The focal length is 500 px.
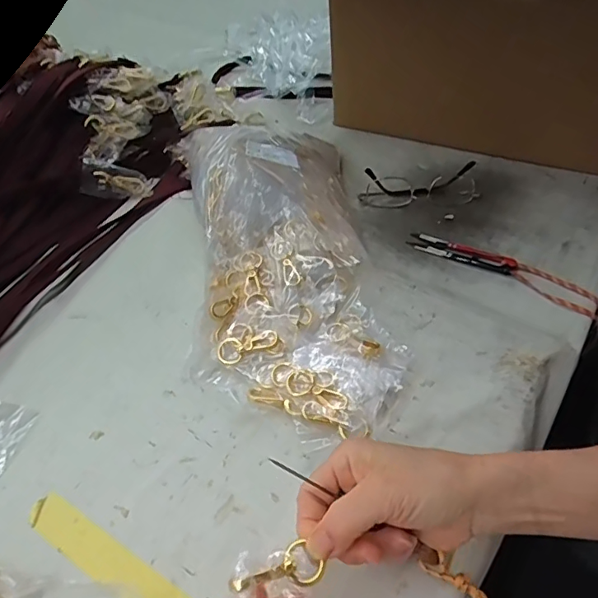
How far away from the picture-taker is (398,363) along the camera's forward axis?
39.1 centimetres

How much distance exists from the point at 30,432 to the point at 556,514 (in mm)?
365

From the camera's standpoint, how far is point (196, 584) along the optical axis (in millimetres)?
314

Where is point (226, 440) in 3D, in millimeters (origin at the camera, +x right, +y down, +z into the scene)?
(-54, 105, 375)

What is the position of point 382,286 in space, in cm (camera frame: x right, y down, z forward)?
(7.8, -1.2, 46.8)

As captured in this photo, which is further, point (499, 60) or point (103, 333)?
point (499, 60)

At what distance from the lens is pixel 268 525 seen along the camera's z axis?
1.091 feet

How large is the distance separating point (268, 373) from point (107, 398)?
0.131m

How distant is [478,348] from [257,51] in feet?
1.991

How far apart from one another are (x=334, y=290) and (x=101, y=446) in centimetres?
22.6

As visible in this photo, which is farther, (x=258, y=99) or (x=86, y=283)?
(x=258, y=99)

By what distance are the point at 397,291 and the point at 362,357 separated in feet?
0.318

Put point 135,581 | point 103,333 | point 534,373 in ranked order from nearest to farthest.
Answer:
point 135,581 → point 534,373 → point 103,333

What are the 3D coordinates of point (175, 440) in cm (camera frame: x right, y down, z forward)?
(-9.2, 10.6, 37.7)

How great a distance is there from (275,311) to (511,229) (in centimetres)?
27.4

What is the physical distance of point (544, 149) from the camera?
69.6 centimetres

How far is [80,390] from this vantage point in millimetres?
408

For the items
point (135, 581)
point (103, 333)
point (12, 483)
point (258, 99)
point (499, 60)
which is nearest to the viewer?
point (135, 581)

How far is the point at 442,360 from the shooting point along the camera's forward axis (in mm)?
412

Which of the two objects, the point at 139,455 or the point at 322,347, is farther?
the point at 322,347

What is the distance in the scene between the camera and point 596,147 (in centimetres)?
66.6

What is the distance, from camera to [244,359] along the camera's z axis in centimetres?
40.9

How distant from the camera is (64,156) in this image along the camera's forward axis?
53.5 cm
